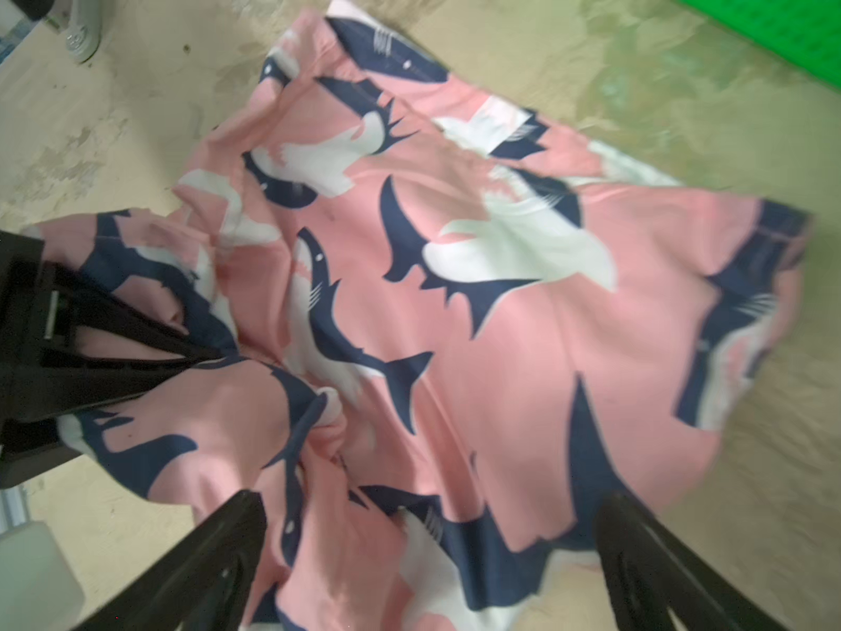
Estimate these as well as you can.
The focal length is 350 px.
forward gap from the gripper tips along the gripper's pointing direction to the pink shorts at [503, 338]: 8.5cm
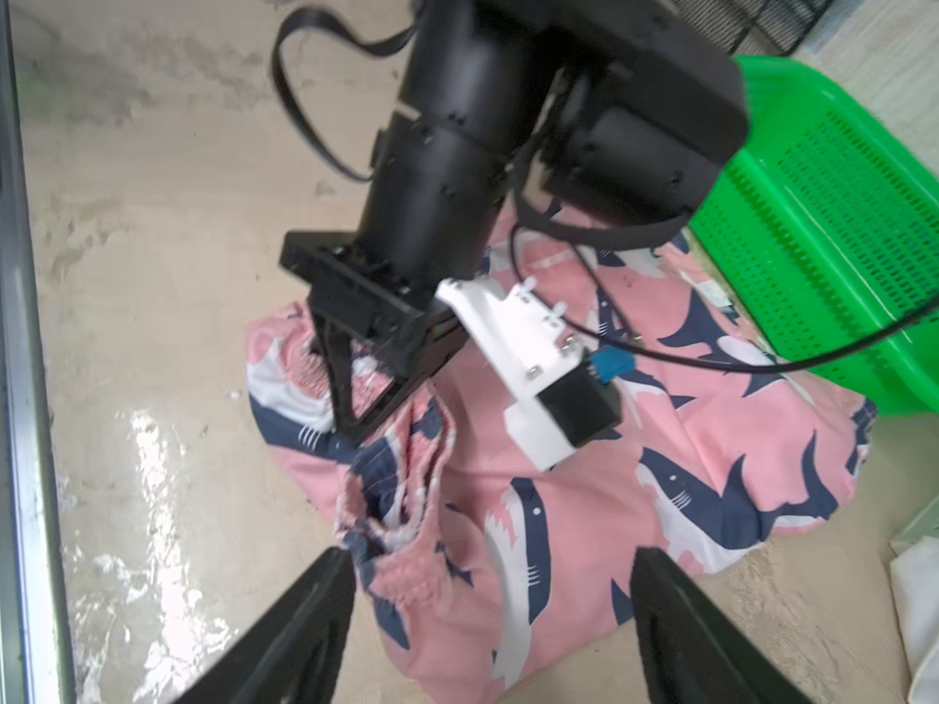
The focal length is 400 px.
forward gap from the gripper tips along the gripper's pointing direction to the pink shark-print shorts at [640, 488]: 13.2cm
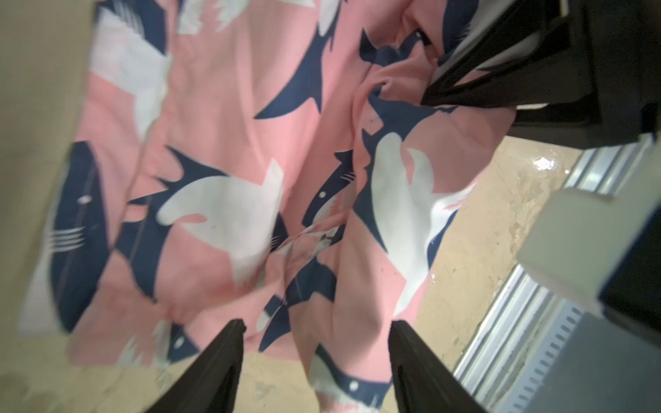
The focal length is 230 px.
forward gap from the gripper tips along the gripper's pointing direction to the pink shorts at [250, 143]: 5.8cm
